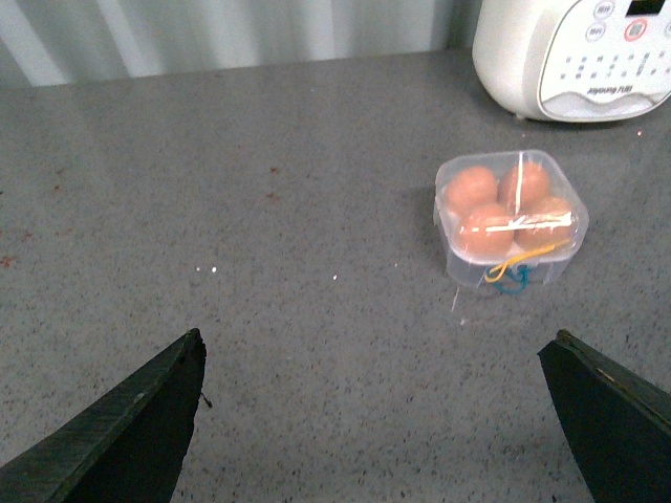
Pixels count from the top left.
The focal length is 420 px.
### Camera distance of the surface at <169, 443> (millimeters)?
83 mm.

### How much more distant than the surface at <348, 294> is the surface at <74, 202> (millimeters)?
106 mm.

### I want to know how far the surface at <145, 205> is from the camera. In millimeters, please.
428 mm.

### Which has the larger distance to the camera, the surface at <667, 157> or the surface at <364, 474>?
The surface at <667, 157>.

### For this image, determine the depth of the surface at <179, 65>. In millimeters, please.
648 mm.

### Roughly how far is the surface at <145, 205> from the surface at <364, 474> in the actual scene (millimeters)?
334 mm.

